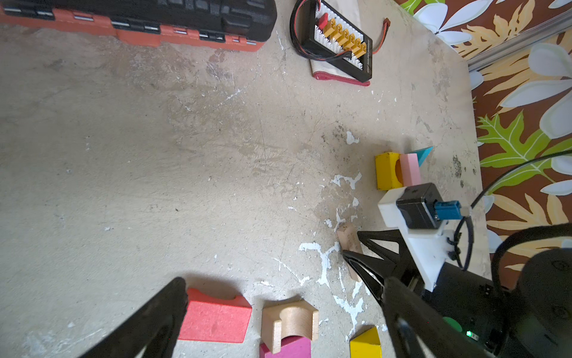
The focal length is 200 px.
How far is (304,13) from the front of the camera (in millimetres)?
272

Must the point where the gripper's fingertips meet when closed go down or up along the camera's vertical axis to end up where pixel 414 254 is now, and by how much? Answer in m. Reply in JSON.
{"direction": "down", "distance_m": 0.020}

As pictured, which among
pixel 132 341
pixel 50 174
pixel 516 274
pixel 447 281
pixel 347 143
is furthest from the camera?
pixel 516 274

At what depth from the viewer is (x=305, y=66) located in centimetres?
30.0

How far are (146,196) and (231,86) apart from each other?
0.146 meters

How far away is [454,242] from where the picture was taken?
201mm

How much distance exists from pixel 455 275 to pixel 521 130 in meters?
0.682

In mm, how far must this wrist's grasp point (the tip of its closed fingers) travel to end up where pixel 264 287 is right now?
161

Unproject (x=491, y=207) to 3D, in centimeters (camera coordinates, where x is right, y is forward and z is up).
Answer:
(65.1, 63.1, -8.9)

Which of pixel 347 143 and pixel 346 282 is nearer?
pixel 346 282

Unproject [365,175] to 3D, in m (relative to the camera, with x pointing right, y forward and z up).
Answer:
(0.137, 0.341, 0.002)

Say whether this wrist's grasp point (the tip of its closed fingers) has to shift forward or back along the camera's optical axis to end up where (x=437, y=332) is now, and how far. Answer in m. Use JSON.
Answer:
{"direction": "back", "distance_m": 0.030}

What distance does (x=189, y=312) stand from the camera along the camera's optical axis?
0.561 ft

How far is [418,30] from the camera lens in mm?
497

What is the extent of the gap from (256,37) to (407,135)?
0.354 meters

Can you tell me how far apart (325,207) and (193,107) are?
0.207 m

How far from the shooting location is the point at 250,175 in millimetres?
241

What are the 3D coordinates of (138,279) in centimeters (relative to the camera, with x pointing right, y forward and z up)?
(-13.0, 17.9, -8.6)

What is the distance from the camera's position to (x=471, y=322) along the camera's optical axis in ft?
0.582

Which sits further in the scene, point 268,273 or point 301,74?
point 301,74

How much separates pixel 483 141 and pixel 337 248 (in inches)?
27.98

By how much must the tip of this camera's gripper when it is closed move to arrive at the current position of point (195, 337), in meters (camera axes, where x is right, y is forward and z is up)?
(-0.076, 0.078, -0.078)

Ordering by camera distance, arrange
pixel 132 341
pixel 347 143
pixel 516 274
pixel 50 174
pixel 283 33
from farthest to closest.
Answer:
pixel 516 274
pixel 347 143
pixel 283 33
pixel 50 174
pixel 132 341

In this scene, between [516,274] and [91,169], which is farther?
[516,274]

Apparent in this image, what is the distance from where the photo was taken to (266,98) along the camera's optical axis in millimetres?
262

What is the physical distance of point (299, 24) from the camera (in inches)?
10.78

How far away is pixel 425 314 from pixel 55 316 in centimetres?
24.4
